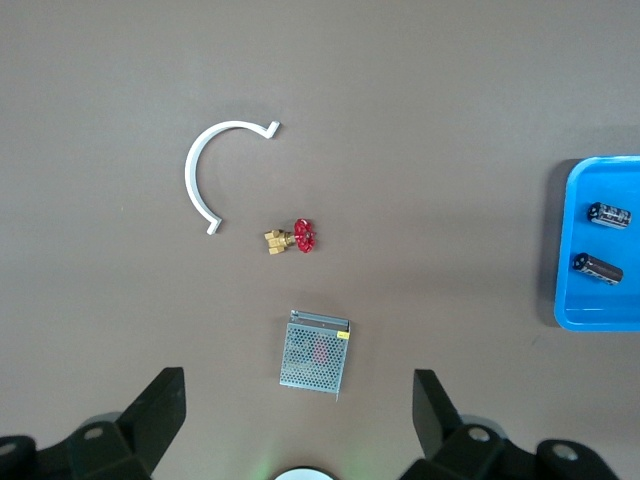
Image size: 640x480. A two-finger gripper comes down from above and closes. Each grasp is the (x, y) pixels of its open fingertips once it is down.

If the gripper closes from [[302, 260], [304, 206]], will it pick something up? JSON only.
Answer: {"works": true}

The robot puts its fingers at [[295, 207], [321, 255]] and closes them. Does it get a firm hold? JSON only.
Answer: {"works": true}

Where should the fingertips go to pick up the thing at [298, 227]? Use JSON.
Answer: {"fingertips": [[291, 238], [318, 229]]}

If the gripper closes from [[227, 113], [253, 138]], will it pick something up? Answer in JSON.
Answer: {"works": false, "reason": "slips"}

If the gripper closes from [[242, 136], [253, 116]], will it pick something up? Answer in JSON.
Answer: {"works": true}

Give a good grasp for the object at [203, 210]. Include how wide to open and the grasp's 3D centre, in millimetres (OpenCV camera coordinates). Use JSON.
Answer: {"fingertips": [[190, 143], [207, 155]], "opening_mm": 31, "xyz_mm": [-191, -145, 592]}

